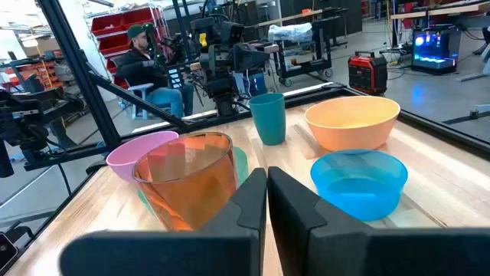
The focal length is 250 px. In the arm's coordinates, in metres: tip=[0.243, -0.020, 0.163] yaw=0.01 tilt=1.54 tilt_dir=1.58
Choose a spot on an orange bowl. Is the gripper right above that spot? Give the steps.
Orange bowl: at (364, 129)
Where the gripper would land: below the image
Offset right in the image ≈ 0.164 m
Offset up in the image ≈ 0.284 m
Image right, in the arm's axes = (cos(yaw), sin(yaw)) = (cos(0.01), sin(0.01)) = (1.000, 0.010)
Image up, in the arm's axes = (-sin(yaw), cos(yaw)) = (-0.010, 1.000)
Move = offset right × image right + offset up × image up = 0.164 × (1.000, 0.010) + 0.284 × (-0.010, 1.000) = (0.161, 0.286) m
Target = tip + move = (0.243, -0.020) + (0.161, 0.286) = (0.404, 0.266) m
Length of the move = √(0.161² + 0.286²) = 0.328 m
Lined up (within 0.02 m)? 0.328 ≥ 0.02, so no
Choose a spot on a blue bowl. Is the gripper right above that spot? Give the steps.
Blue bowl: at (360, 176)
Where the gripper would land: below the image
Offset right in the image ≈ 0.131 m
Offset up in the image ≈ 0.233 m
Image right, in the arm's axes = (cos(yaw), sin(yaw)) = (cos(0.01), sin(0.01)) = (1.000, 0.010)
Image up, in the arm's axes = (-sin(yaw), cos(yaw)) = (-0.010, 1.000)
Move = offset right × image right + offset up × image up = 0.131 × (1.000, 0.010) + 0.233 × (-0.010, 1.000) = (0.129, 0.234) m
Target = tip + move = (0.243, -0.020) + (0.129, 0.234) = (0.372, 0.214) m
Length of the move = √(0.129² + 0.234²) = 0.267 m
Lined up (within 0.02 m)? 0.267 ≥ 0.02, so no
